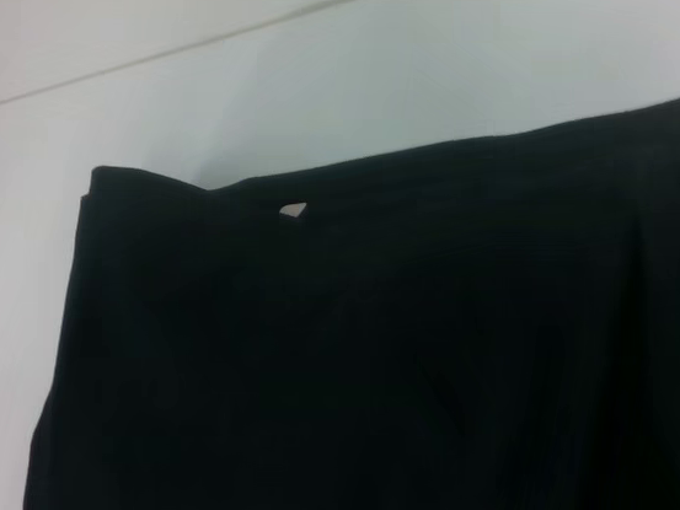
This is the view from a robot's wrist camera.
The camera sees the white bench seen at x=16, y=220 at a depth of 45.4 cm.
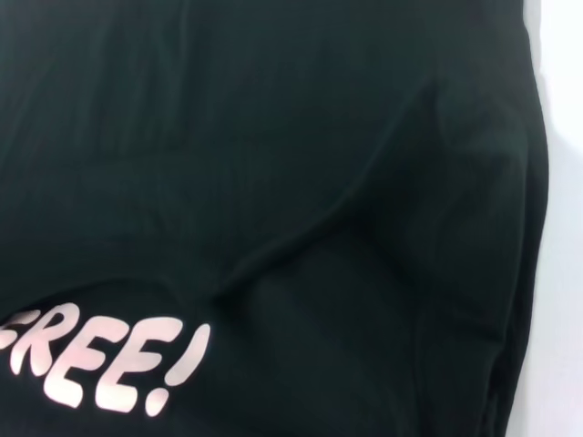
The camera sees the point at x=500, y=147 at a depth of 26.8 cm.
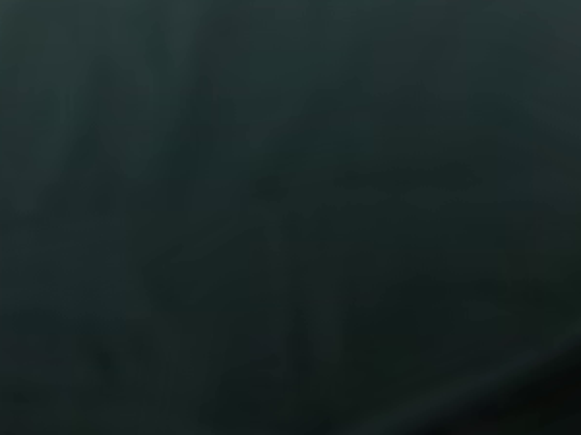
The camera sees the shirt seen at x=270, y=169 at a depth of 34.0 cm.
